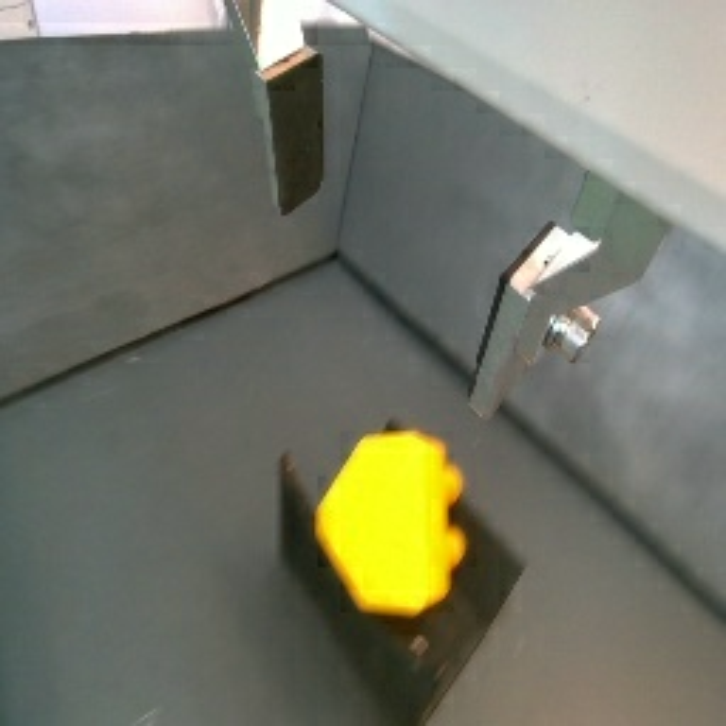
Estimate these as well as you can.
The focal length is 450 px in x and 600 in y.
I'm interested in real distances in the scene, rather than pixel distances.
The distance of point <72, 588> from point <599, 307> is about 17.0 inches.
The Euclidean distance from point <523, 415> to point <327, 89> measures 14.3 inches.
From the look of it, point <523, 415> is 15.6 inches from the camera.
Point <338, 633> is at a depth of 10.4 inches.
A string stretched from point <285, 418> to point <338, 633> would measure 5.9 inches.
